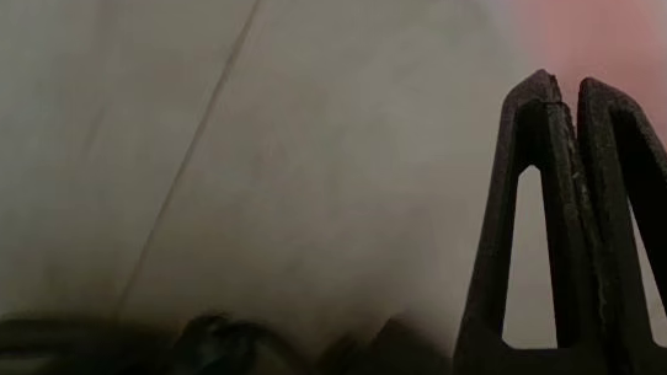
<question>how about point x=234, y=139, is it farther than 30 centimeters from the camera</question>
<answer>Yes</answer>
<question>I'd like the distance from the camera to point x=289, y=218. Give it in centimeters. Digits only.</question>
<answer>53.7</answer>
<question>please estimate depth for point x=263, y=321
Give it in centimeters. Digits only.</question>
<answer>56.5</answer>
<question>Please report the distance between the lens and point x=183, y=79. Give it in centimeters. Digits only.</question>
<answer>54.2</answer>
